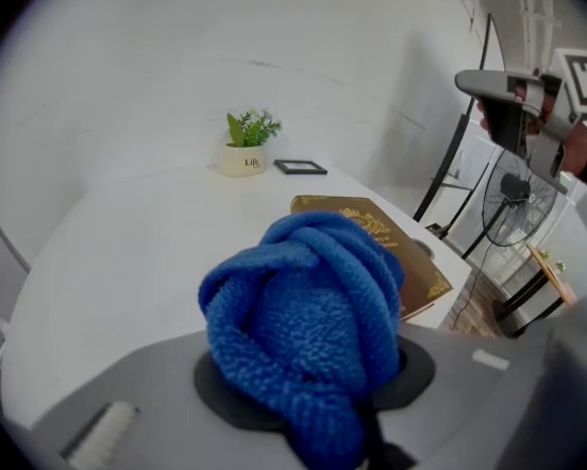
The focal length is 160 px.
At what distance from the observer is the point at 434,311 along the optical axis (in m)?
0.17

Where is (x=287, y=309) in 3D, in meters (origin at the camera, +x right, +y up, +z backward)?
(-0.003, -0.031, -0.063)

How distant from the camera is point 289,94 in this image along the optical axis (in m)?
0.40

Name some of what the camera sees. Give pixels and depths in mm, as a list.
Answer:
- cloth (299,337): 56 mm

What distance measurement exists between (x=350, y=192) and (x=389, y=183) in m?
0.64

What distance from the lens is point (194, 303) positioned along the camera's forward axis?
0.511ft

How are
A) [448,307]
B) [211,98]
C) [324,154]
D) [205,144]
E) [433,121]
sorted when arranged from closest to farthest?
[448,307] < [211,98] < [205,144] < [324,154] < [433,121]

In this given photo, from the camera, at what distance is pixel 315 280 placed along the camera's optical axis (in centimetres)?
6.8

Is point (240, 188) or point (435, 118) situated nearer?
point (240, 188)

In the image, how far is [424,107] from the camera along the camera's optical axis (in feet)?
1.89

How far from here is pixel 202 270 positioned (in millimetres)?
189

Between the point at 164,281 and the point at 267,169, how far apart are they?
419mm

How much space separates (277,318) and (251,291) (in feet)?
0.05

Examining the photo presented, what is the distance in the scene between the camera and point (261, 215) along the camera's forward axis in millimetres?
295

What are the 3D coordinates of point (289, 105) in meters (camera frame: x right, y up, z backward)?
(-0.018, 0.410, -0.429)

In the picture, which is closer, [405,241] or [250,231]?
[405,241]

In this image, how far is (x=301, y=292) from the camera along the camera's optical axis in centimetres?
6.5

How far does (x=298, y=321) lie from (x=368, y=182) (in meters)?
0.89
